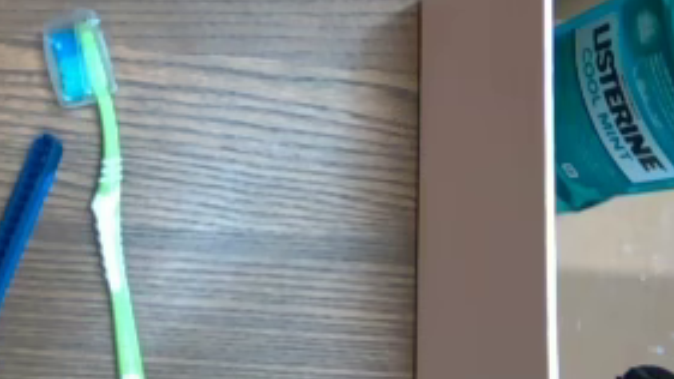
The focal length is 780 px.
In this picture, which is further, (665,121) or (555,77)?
(555,77)

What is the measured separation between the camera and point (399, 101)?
1.124 feet

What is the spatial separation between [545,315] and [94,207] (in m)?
0.17

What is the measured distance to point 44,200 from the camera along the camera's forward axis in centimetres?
29.2

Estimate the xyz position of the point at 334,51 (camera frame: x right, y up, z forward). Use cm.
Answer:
(-0.2, 6.0, 33.6)

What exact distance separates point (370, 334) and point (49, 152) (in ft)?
0.49

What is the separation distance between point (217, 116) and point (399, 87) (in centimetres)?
8.2

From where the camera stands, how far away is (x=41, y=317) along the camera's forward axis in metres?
0.29

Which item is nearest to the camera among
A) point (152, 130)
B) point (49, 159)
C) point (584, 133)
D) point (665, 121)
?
point (665, 121)

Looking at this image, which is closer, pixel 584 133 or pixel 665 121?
pixel 665 121

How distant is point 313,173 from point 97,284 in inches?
3.86

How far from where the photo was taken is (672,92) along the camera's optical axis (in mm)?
234

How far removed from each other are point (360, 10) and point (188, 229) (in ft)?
0.40

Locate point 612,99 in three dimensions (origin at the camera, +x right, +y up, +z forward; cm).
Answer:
(8.4, 2.9, 25.2)

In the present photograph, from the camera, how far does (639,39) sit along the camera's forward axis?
242 mm

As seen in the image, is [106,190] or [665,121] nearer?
[665,121]

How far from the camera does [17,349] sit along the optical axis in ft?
0.94

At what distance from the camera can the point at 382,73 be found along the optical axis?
0.34 metres

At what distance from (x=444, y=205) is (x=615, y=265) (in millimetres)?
97

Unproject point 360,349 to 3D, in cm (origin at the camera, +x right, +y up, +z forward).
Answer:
(0.8, -6.4, 32.7)

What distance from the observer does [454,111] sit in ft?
1.01

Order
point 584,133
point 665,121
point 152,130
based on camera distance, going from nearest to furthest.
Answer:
point 665,121 → point 584,133 → point 152,130

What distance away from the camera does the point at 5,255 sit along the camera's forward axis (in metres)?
0.28
